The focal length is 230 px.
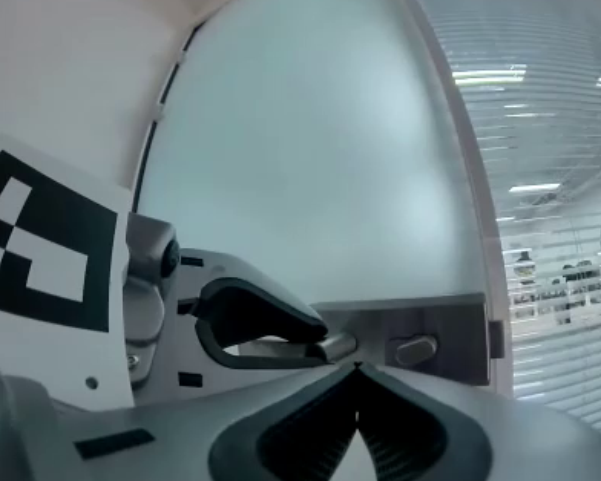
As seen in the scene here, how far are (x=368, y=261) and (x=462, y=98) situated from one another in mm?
316

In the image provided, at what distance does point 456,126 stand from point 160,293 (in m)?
0.401

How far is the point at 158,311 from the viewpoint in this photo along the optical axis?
0.344ft

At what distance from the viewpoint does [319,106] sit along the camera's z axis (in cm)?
43.3

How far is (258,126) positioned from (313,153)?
0.546ft

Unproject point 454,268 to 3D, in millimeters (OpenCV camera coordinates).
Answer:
(213, 40, 273)

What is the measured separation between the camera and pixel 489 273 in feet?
0.751

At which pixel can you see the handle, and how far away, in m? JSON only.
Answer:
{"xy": [344, 345], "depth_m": 0.168}

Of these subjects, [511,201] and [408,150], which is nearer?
[511,201]

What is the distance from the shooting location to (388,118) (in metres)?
0.363

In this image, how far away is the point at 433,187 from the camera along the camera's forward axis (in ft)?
1.010

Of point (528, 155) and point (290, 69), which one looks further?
point (290, 69)

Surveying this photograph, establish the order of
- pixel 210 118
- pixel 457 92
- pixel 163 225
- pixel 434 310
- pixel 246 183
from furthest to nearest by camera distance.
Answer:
1. pixel 210 118
2. pixel 246 183
3. pixel 457 92
4. pixel 434 310
5. pixel 163 225

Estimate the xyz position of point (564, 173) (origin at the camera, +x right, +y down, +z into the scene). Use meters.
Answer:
(0.394, -0.112, 0.200)

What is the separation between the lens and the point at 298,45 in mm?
510

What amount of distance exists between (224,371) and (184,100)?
0.837 meters

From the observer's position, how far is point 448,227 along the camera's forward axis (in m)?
0.287

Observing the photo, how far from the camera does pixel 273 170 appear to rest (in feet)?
1.462
